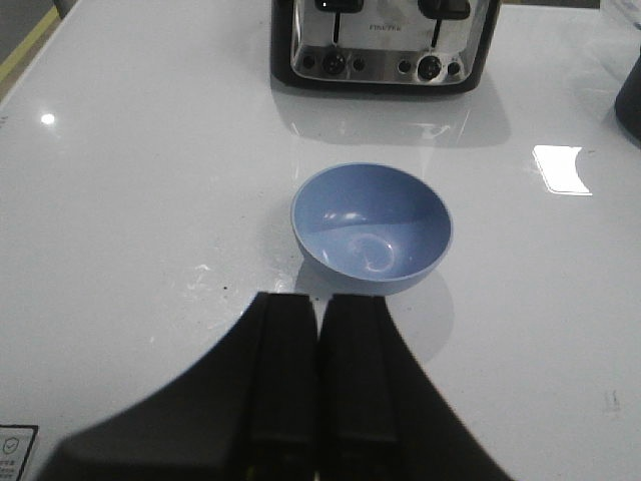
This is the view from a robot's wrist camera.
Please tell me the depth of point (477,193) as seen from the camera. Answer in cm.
51.3
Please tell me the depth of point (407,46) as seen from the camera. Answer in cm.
57.6
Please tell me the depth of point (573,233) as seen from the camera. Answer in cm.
48.2
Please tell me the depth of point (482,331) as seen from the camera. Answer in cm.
40.3
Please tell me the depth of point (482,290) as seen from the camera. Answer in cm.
43.1
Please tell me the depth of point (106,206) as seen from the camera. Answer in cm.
47.2
